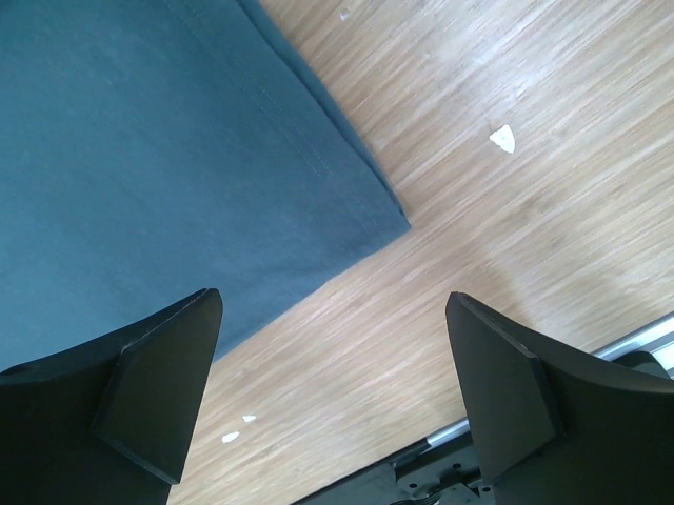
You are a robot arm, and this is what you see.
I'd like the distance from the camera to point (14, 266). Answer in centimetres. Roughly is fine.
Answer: Around 24 centimeters
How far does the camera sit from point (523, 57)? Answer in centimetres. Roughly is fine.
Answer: Around 17 centimeters
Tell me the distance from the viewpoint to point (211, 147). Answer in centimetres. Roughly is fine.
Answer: Around 20 centimeters
